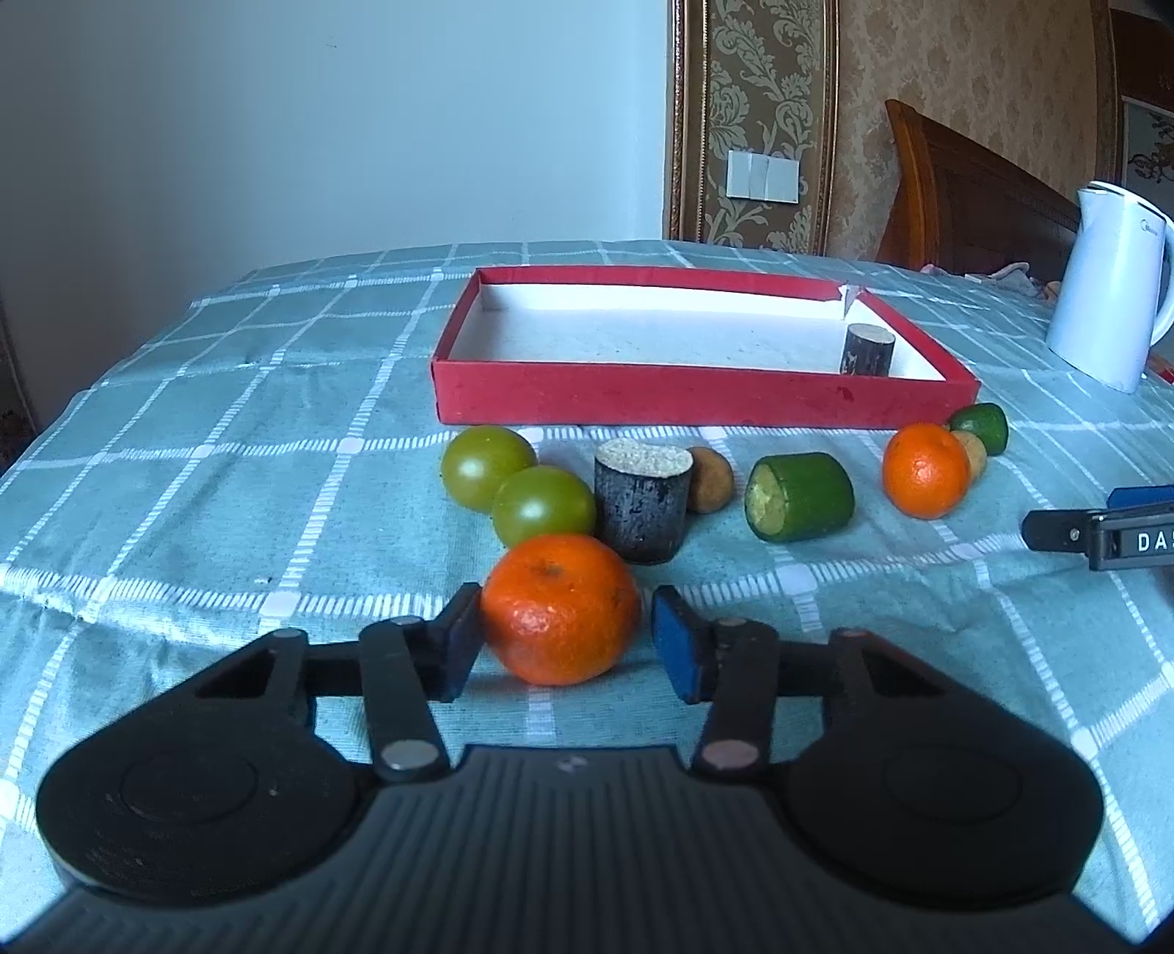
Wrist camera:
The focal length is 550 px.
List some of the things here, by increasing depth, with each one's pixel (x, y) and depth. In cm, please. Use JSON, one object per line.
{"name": "green tomato", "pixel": [538, 500], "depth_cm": 17.4}
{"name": "black cylindrical vegetable piece", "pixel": [641, 491], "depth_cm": 18.1}
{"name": "green cucumber piece", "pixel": [788, 497], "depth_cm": 18.6}
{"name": "green tomato", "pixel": [475, 464], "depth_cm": 19.6}
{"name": "brown nut", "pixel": [712, 487], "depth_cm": 20.4}
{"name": "brown nut", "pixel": [974, 448], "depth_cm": 21.9}
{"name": "green cucumber piece", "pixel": [987, 420], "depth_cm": 24.6}
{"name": "black cylindrical vegetable piece", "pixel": [868, 349], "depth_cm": 30.3}
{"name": "red white box", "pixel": [612, 345], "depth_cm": 35.1}
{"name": "white light switch", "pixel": [758, 177], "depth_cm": 87.7}
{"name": "wooden headboard", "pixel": [960, 207], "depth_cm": 102.2}

